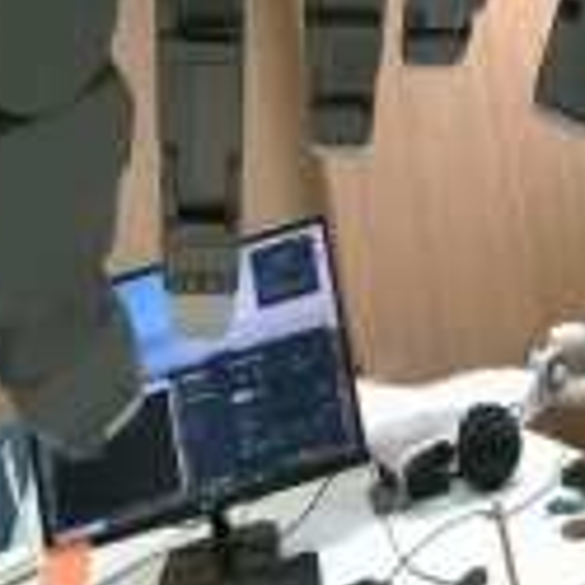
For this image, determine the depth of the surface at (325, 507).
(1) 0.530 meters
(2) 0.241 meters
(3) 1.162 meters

3

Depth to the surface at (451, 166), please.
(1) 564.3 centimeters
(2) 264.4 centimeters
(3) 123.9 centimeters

2

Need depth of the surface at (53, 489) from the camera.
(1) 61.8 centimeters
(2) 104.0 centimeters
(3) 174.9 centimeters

2

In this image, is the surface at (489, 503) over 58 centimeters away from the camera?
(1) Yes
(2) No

1

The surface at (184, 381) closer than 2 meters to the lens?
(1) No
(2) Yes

2

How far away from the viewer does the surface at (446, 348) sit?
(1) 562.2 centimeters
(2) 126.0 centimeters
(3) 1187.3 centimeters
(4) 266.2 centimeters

4

